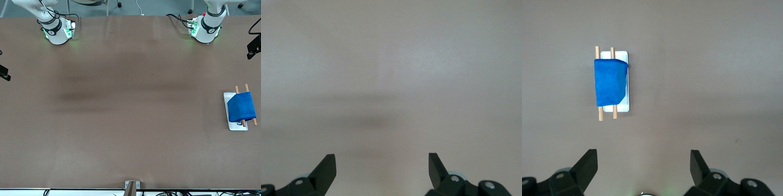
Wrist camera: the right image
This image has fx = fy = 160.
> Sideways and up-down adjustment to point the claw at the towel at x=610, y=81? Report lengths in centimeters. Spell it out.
Left thirteen centimetres, then up nine centimetres
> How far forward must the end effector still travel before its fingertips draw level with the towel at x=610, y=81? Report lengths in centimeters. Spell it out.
Thirty-six centimetres
